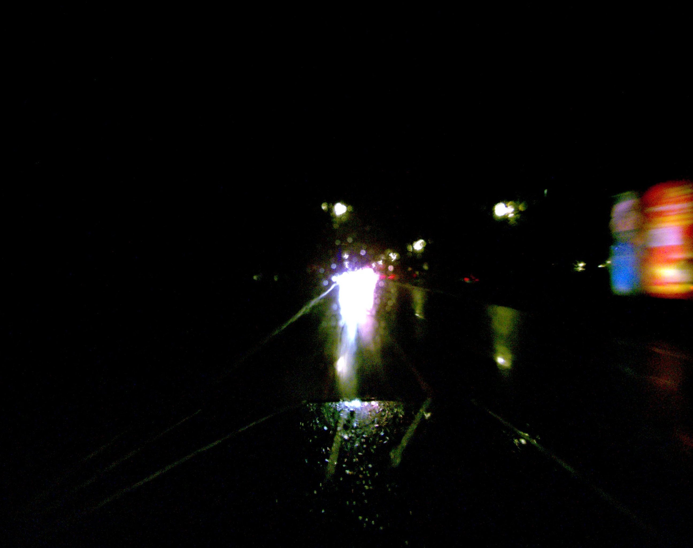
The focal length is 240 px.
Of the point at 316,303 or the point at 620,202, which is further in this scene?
the point at 316,303

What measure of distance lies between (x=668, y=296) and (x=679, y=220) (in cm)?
217

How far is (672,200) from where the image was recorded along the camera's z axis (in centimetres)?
694

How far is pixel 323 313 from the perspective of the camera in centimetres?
1060

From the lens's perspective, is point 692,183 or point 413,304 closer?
point 692,183

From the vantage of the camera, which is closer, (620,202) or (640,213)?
(640,213)

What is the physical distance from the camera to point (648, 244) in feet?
23.7

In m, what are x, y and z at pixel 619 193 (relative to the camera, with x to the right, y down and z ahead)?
(8.73, -2.68, 7.82)

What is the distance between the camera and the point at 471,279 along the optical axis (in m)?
37.1

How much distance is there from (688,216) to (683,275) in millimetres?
1664

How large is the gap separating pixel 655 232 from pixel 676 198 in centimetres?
98

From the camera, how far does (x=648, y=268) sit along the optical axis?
7202 mm

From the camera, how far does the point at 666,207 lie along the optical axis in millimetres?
6994

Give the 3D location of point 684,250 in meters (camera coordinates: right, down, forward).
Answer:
(9.55, -0.73, 6.91)

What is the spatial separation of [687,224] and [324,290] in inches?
774

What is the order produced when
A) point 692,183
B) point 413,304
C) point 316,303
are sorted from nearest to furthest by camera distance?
point 692,183
point 413,304
point 316,303

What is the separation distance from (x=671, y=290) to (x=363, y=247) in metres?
36.8

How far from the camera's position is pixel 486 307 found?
11268 mm

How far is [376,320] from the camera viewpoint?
28.7 feet

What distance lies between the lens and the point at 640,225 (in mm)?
7301

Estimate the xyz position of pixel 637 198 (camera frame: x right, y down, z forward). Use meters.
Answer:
(8.76, -2.35, 7.37)

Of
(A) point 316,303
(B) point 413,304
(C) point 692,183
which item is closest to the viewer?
(C) point 692,183

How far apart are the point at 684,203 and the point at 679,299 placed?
270cm
